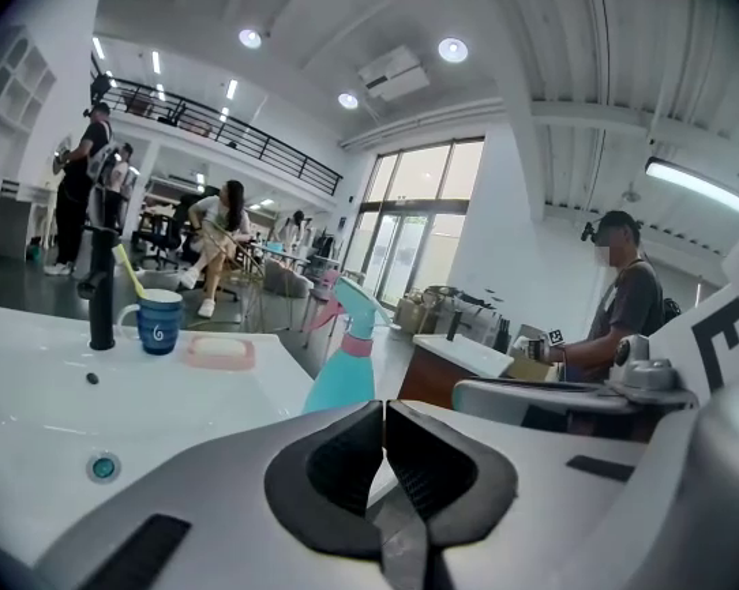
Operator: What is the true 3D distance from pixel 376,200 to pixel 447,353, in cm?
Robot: 508cm
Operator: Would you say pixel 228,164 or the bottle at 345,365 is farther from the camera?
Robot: pixel 228,164
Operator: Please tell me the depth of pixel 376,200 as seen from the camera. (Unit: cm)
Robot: 512cm
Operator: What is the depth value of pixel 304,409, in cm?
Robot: 20cm
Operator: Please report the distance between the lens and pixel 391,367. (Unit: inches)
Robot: 70in
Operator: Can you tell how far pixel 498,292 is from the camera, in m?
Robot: 2.79m
